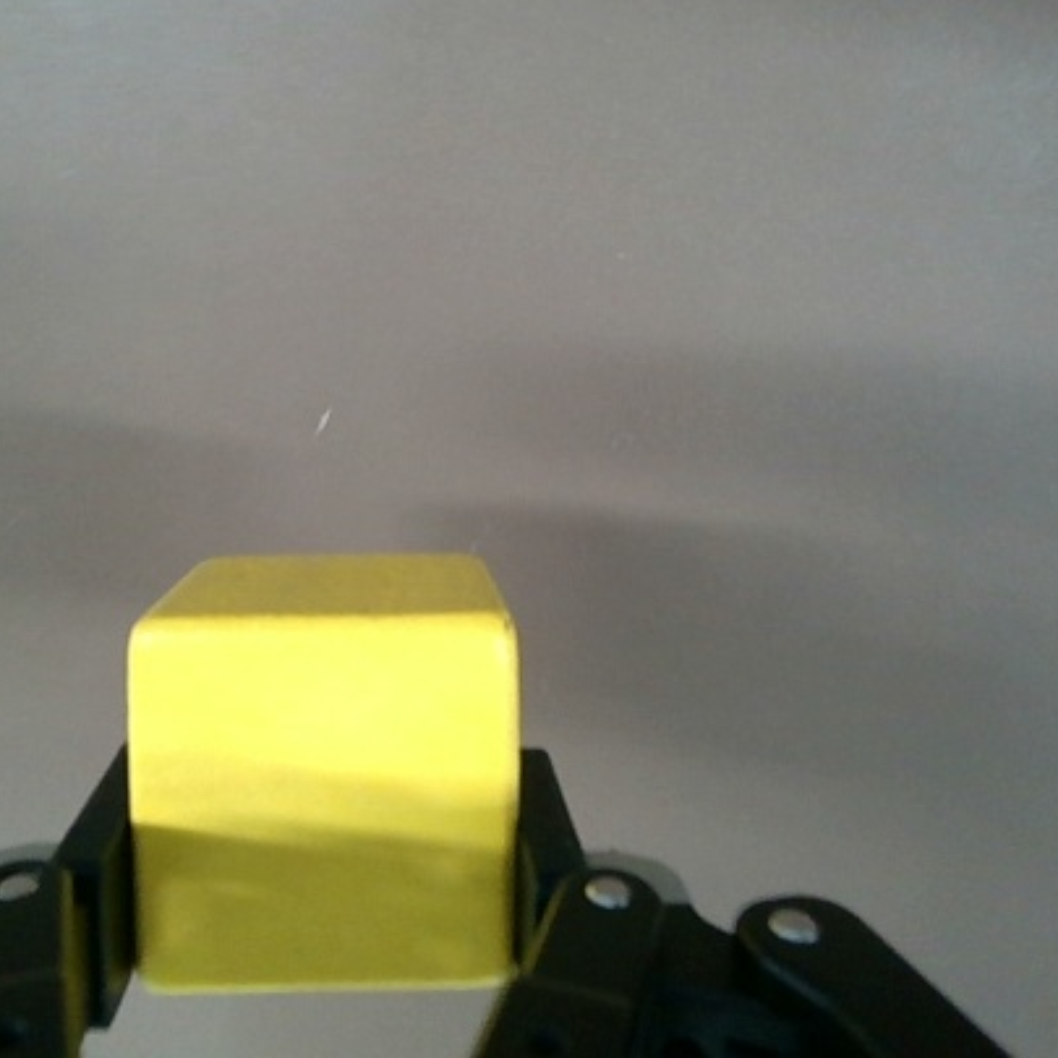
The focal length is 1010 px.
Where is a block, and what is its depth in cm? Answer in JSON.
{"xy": [325, 704], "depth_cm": 13.8}
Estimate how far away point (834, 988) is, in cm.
9.7
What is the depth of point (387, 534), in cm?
28.6
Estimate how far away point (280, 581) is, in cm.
16.9
